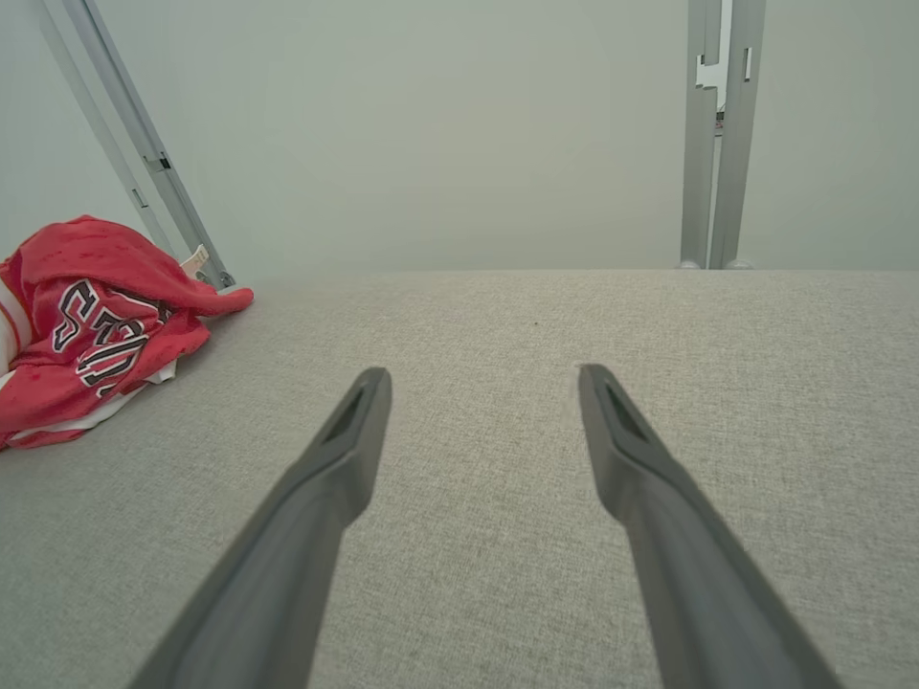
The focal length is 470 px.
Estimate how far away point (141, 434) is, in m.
0.343
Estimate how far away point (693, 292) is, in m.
0.366
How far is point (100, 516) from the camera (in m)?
0.284
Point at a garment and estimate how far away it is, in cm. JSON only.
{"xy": [86, 325], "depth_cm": 35.4}
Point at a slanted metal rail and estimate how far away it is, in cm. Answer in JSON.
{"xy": [138, 114], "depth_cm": 86.8}
